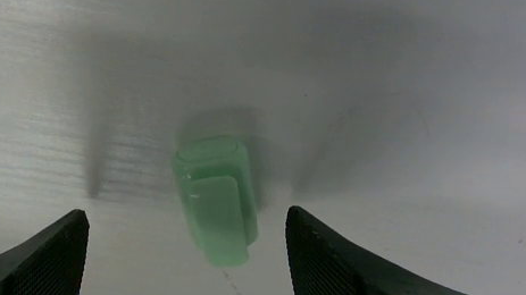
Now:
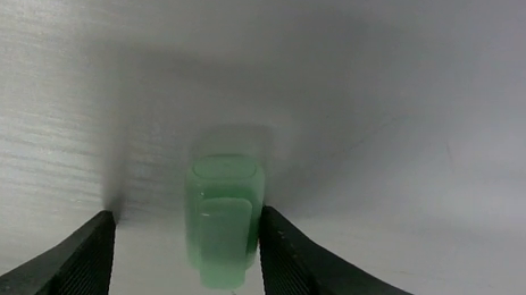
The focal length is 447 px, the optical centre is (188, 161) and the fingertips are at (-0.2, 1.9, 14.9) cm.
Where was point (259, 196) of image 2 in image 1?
[245, 174]
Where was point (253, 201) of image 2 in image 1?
[239, 178]
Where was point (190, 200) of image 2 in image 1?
[178, 182]
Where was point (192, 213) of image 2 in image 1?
[182, 195]
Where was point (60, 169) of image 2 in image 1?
[52, 153]
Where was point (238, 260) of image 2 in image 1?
[232, 239]
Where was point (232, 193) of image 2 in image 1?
[217, 172]
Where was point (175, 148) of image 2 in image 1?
[162, 130]
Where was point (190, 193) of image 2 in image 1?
[177, 175]
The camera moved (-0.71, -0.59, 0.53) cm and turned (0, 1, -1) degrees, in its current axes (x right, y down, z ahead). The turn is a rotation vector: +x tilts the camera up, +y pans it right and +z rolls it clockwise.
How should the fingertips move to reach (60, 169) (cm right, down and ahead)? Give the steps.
In image 1: (52, 153)
Lens distortion: small
Corrected for the turn = (52, 153) rotated by (0, -1, 1) degrees = (44, 151)
Shift in y = 151 - 169 = -18 px
Pixels from centre = 151 - 161 = -10 px
Depth = (focal length · move down - pixels from centre · move ahead) / shift = (447 · (-0.59) - (-10) · 0.53) / (-18) = (-263.73 - (-5.3)) / (-18) = -258.43 / (-18) = 14.4 cm
Right of the camera = (x - centre x) · depth / focal length = (60 - 188) · 14.4 / 447 = -4.1 cm
Down from the camera = (y - centre y) · depth / focal length = (169 - 161) · 14.4 / 447 = 0.3 cm
From the fingertips = (right, down, depth) - fingertips = (-4.1, 0.3, 14.4) - (-0.2, 1.9, 14.9) = (-3.9, -1.6, -0.5) cm
Would the fingertips close on that exact spot? maybe
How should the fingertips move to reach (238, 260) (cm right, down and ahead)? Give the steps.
In image 1: (232, 239)
Lens distortion: small
Corrected for the turn = (232, 239) rotated by (0, -1, 1) degrees = (223, 240)
Shift in y = 240 - 260 = -20 px
Pixels from centre = 240 - 161 = 79 px
Depth = (focal length · move down - pixels from centre · move ahead) / shift = (447 · (-0.59) - 79 · 0.53) / (-20) = (-263.73 - 41.87) / (-20) = -305.6 / (-20) = 15.3 cm
Right of the camera = (x - centre x) · depth / focal length = (238 - 188) · 15.3 / 447 = 1.7 cm
Down from the camera = (y - centre y) · depth / focal length = (260 - 161) · 15.3 / 447 = 3.4 cm
From the fingertips = (right, down, depth) - fingertips = (1.7, 3.4, 15.3) - (-0.2, 1.9, 14.9) = (1.9, 1.5, 0.4) cm
Would the fingertips close on that exact spot? maybe
